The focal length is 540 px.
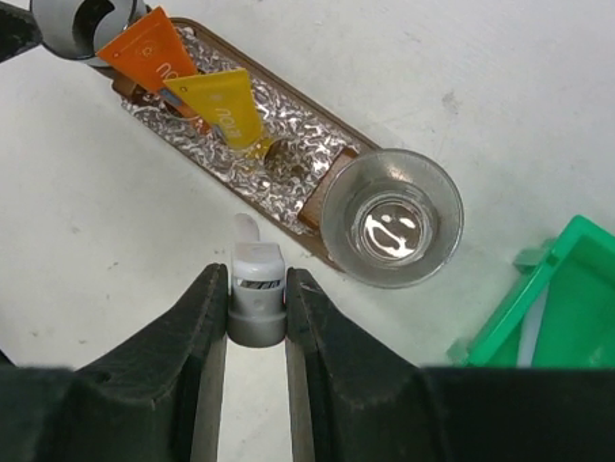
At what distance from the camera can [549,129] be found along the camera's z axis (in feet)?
1.44

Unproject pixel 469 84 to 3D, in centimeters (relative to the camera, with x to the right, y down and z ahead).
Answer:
(13.4, -12.2, 45.0)

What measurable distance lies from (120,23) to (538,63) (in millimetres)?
351

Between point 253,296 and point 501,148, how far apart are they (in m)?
0.37

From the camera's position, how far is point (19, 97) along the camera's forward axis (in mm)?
511

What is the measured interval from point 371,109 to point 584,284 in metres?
0.22

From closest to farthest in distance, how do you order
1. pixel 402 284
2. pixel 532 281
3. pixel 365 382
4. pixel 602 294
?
pixel 365 382 < pixel 402 284 < pixel 532 281 < pixel 602 294

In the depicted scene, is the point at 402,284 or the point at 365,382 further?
the point at 402,284

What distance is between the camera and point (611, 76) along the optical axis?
1.429ft

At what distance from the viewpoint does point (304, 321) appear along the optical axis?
0.338 ft

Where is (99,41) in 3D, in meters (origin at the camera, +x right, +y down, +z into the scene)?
(-0.175, -0.160, 0.433)

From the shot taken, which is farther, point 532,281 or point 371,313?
point 371,313

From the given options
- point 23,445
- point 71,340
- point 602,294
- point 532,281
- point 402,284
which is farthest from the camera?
point 71,340

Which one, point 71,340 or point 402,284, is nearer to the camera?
point 402,284

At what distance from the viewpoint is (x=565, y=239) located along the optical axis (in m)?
0.36

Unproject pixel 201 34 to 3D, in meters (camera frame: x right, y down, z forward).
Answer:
(-0.094, -0.174, 0.462)

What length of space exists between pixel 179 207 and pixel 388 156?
0.23m

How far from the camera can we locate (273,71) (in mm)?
474

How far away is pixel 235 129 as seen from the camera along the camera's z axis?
0.35 m

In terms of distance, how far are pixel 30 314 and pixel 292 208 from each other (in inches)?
11.89

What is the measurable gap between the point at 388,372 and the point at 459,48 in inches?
16.89

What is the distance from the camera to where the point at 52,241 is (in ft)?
1.63

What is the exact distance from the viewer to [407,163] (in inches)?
12.96
